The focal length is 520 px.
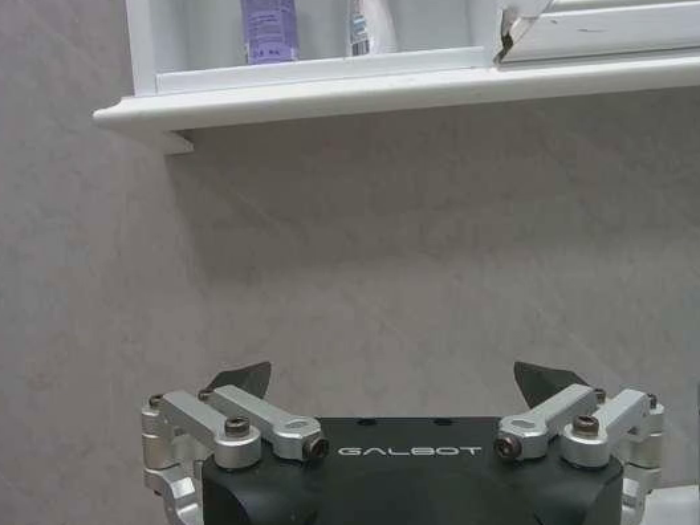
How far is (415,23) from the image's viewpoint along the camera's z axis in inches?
19.25

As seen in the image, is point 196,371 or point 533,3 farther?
point 196,371

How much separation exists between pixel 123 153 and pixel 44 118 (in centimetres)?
8.5

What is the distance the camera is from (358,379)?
1.671ft

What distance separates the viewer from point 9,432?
1.710ft

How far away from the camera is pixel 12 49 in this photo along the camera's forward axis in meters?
0.51

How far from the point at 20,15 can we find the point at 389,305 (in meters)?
0.45

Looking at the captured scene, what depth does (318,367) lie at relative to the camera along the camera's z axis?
0.51m

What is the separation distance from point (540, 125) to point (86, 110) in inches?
17.25

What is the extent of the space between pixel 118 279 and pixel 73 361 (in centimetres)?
9.2

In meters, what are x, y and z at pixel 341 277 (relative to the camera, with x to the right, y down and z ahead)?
(-0.008, 0.014, 0.505)

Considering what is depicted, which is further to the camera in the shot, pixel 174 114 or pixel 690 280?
pixel 690 280

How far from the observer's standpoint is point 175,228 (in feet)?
1.66

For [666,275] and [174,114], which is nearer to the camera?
[174,114]

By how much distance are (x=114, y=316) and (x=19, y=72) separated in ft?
0.83

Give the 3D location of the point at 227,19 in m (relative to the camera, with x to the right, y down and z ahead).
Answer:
(-0.116, -0.231, 0.491)

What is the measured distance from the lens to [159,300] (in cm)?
51.1

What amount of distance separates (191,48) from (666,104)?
45.9cm

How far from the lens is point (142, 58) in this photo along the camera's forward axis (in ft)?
1.30

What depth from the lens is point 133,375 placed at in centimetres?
51.5

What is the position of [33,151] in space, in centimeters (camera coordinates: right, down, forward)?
(-30.6, -10.8, 50.9)
